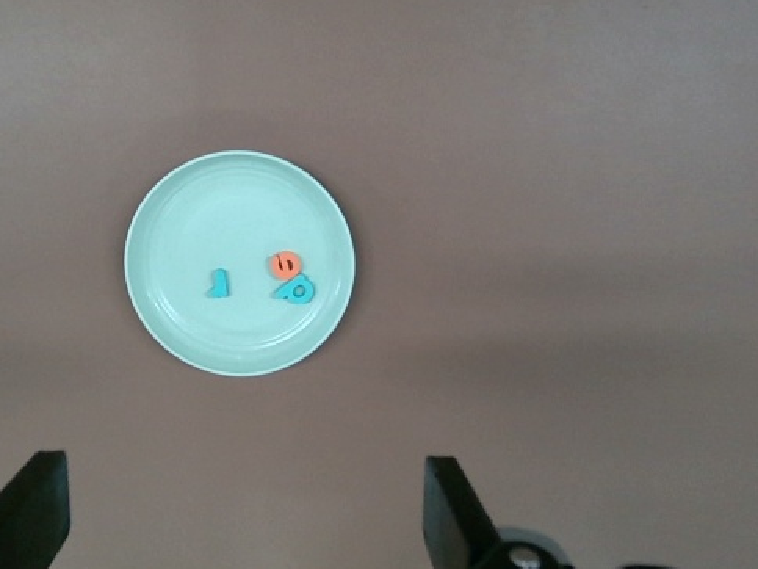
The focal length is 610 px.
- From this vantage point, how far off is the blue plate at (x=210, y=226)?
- 53.9 cm, roughly.
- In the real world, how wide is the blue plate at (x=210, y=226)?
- My estimate is 19.9 cm.
